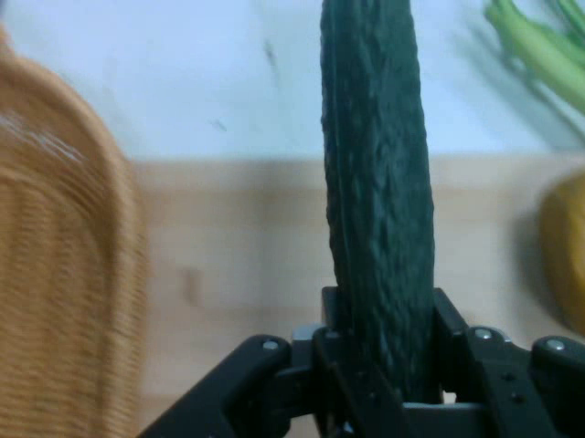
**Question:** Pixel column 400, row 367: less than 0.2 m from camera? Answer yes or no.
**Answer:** yes

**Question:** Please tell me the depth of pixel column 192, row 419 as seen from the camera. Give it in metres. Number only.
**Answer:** 0.103

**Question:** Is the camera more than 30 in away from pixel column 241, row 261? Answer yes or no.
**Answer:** no

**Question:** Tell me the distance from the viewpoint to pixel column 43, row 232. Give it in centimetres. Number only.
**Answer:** 32.9

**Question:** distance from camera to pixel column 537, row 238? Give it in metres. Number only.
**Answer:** 0.302

